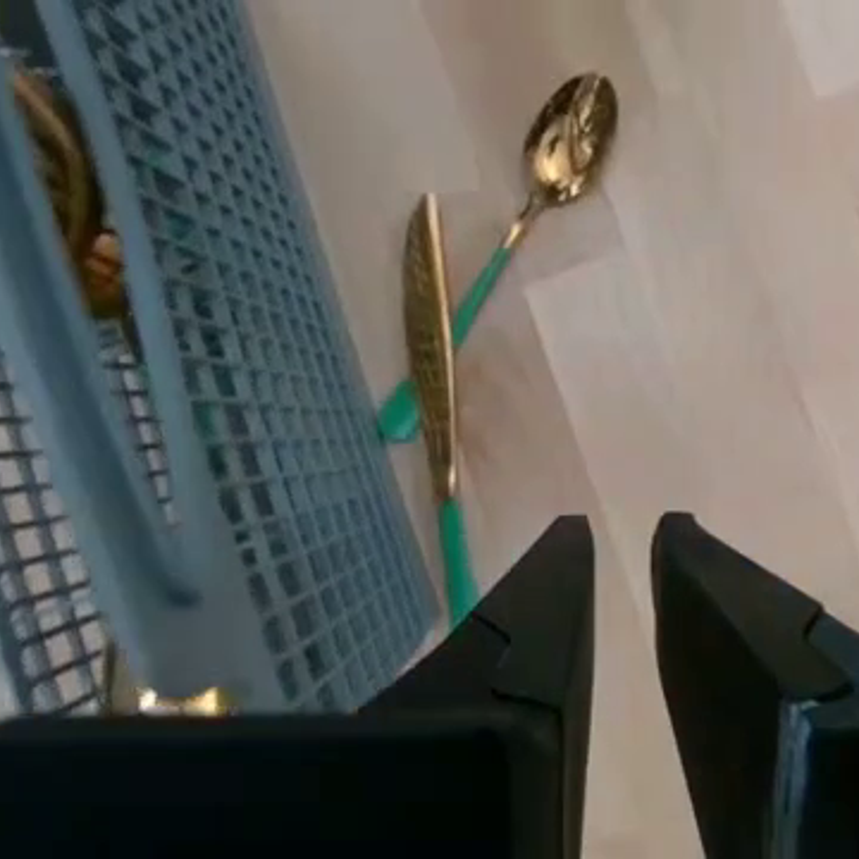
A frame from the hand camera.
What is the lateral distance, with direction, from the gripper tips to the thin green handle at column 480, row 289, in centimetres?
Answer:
Roughly 3.7 cm left.
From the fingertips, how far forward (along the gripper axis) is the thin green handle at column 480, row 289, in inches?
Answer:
9.4 in in the pointing direction.
